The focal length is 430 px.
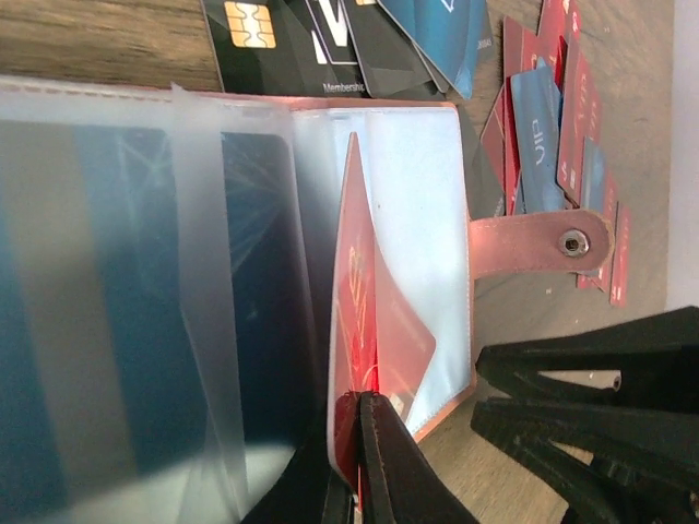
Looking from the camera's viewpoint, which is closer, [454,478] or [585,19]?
[454,478]

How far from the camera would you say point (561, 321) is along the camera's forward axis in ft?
0.827

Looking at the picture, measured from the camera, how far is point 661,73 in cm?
47.5

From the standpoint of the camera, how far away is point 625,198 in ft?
1.195

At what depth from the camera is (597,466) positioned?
151mm

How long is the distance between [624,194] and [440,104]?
1.023 ft

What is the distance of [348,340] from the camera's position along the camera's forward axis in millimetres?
82

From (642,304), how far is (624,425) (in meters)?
0.399

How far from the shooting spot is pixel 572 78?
0.240 metres

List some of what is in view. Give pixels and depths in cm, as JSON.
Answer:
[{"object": "red card", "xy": [355, 274], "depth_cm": 8.5}, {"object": "strap", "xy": [535, 239], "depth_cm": 14.3}, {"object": "open holder", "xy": [421, 164], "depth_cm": 11.5}]

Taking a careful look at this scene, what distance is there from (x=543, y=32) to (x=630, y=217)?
245 millimetres

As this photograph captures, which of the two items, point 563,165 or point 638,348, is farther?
point 563,165

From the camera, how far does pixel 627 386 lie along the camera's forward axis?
0.162 m

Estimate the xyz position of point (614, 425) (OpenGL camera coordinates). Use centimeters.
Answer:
(7.7, -4.7, -12.4)

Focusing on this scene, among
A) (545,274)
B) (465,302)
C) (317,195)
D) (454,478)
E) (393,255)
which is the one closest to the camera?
(317,195)

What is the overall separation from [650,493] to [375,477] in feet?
0.419

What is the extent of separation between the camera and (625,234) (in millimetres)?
370

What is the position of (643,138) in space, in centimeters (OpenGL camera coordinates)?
(28.5, 12.6, -41.6)
